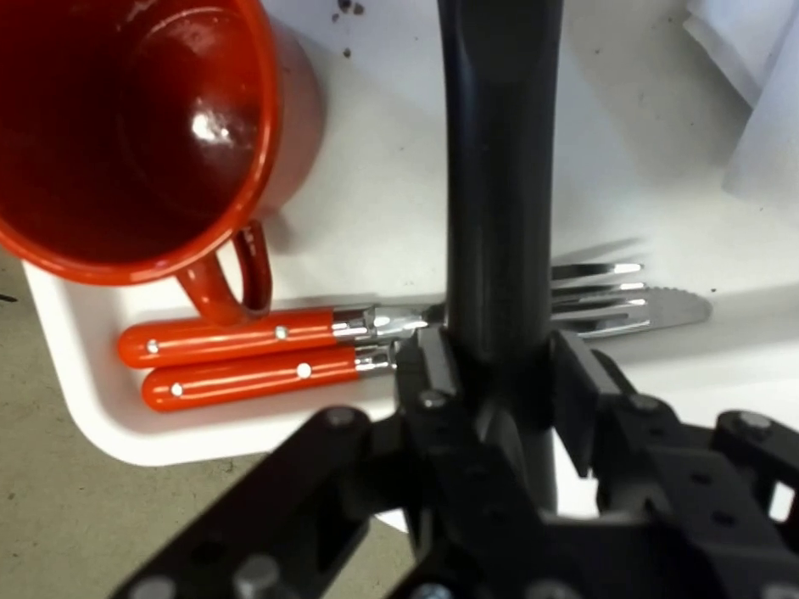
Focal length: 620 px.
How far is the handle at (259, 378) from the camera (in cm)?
24.5
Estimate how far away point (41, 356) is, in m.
1.110
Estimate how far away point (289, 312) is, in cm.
23.9
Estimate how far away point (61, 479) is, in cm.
116.9
